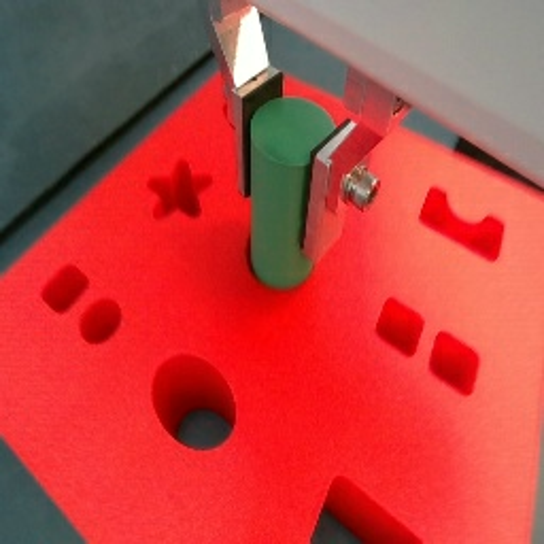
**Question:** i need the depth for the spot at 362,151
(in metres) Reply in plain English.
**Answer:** From where the picture was taken, the spot at 362,151 is about 0.111 metres away.

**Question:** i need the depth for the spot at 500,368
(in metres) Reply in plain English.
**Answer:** From where the picture was taken, the spot at 500,368 is about 0.141 metres away.

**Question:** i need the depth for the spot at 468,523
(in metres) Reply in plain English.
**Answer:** From where the picture was taken, the spot at 468,523 is about 0.114 metres away.

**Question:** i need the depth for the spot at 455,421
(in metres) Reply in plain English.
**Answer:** From where the picture was taken, the spot at 455,421 is about 0.130 metres away.

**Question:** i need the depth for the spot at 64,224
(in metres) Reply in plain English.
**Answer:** From where the picture was taken, the spot at 64,224 is about 0.175 metres away.

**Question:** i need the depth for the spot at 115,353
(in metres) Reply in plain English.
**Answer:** From where the picture was taken, the spot at 115,353 is about 0.142 metres away.

